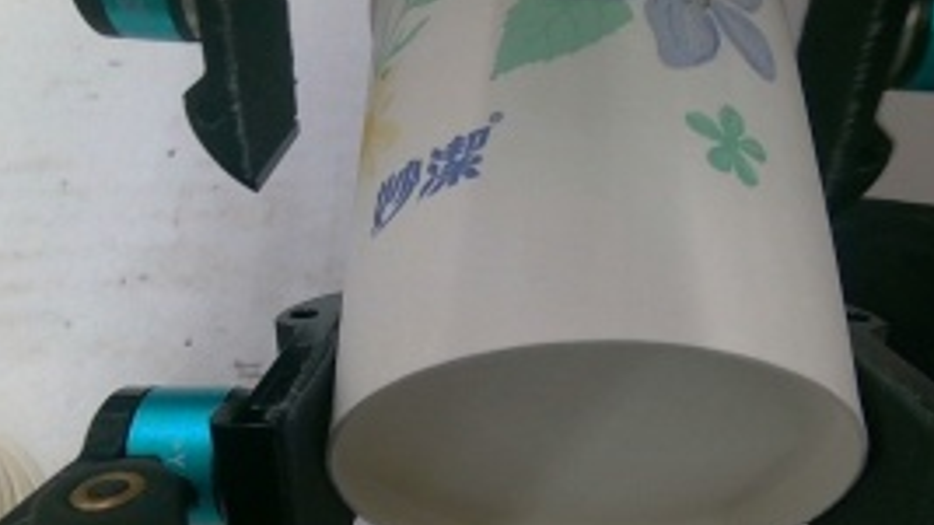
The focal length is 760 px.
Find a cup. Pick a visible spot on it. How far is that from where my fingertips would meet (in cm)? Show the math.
Where the fingertips would meet: pixel (573, 381), depth ≈ 11.2 cm
Cup: pixel (585, 267), depth ≈ 6.2 cm
Ahead = object depth - fingertip depth = 6.2 - 11.2 = -5.0 cm
Right of the fingertips ≈ -0.4 cm
Down from the fingertips ≈ -1.2 cm
Distance = sqrt(ahead^2 + right^2 + down^2) = sqrt((-5.0)^2 + (-0.4)^2 + (-1.2)^2) = 5.2 cm
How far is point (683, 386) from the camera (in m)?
0.066
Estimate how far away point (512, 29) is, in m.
0.073
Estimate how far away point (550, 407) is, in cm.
6.9
